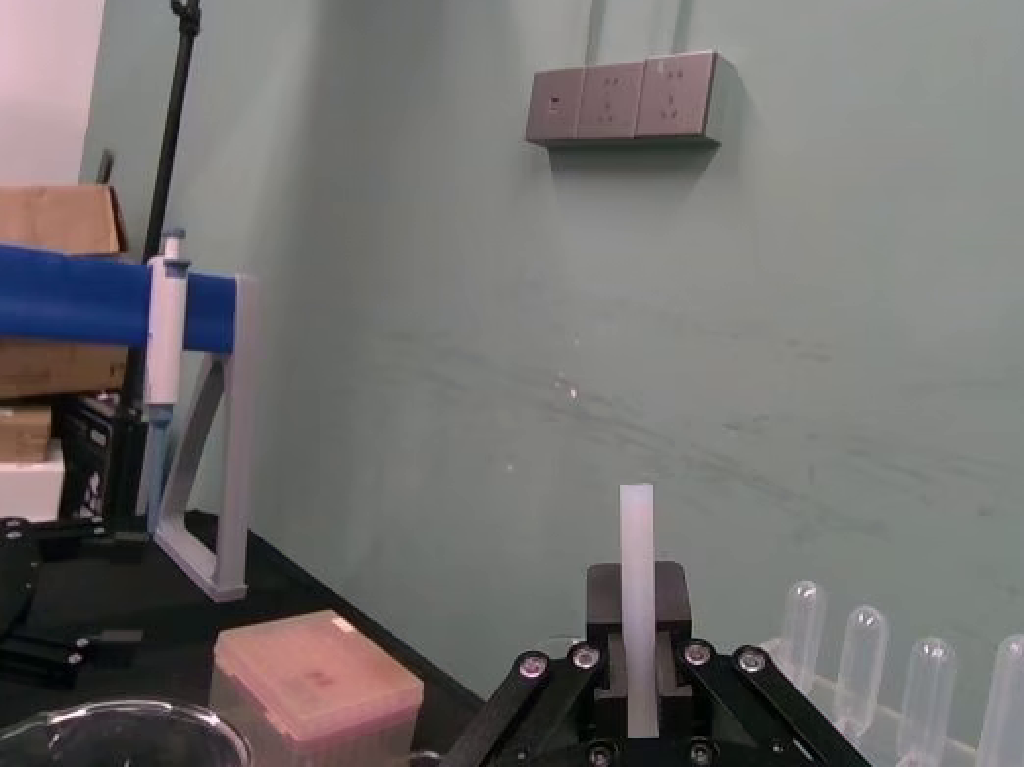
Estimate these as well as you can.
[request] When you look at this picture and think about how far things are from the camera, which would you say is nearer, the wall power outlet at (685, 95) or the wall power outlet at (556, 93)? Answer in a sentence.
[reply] Weighing the wall power outlet at (685, 95) against the wall power outlet at (556, 93) for camera distance, the nearer is the wall power outlet at (685, 95).
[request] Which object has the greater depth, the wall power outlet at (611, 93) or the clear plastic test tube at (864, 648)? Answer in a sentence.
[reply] Comparing the clear plastic test tube at (864, 648) and the wall power outlet at (611, 93), the more distant object is the wall power outlet.
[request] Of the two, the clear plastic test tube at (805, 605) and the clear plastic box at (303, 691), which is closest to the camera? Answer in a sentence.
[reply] Looking at the clear plastic test tube at (805, 605) and the clear plastic box at (303, 691), what sits nearer the lens is the clear plastic test tube.
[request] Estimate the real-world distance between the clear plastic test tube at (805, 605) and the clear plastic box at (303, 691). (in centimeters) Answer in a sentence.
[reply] Measured in 3D, the distance from the clear plastic test tube at (805, 605) to the clear plastic box at (303, 691) is 32.8cm.
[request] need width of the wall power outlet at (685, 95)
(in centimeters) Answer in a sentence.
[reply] The physical width of the wall power outlet at (685, 95) comes out to 9.2cm.
